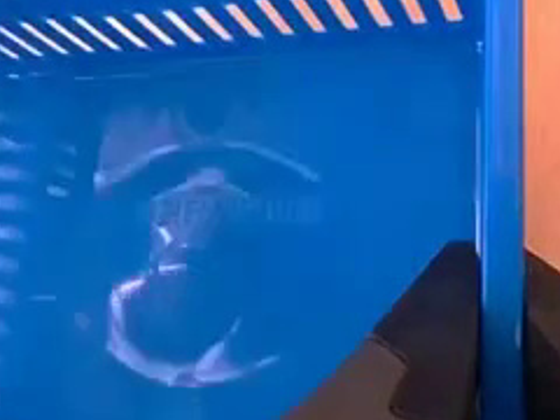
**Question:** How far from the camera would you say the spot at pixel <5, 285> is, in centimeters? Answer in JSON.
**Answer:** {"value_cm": 21.5}

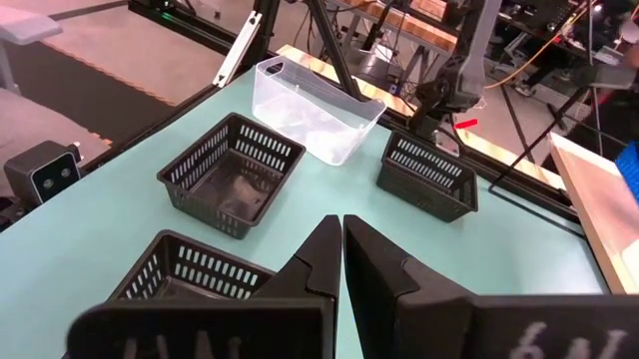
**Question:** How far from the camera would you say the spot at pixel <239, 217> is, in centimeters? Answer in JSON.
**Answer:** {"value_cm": 32.2}

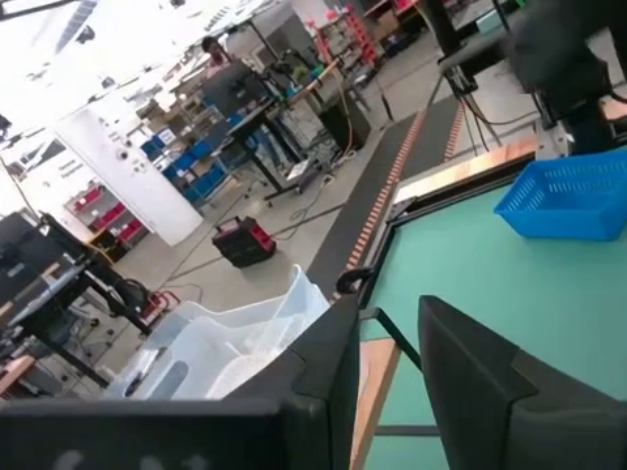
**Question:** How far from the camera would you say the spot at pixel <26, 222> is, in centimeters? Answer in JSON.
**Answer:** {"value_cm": 295.3}

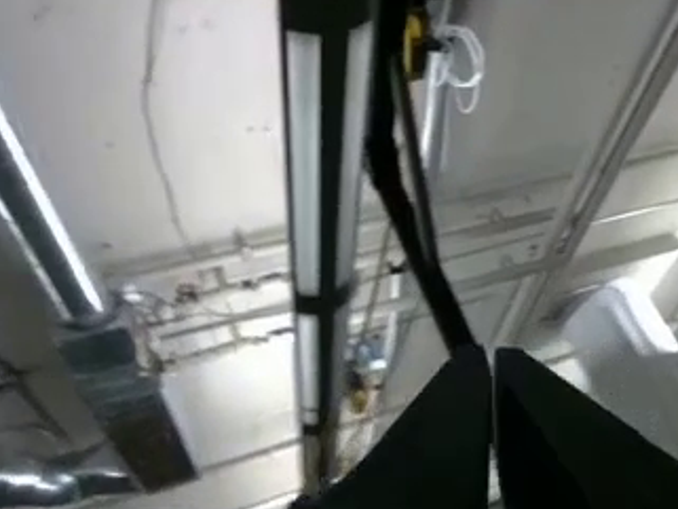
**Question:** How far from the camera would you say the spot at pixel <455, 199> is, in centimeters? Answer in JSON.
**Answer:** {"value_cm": 344.9}

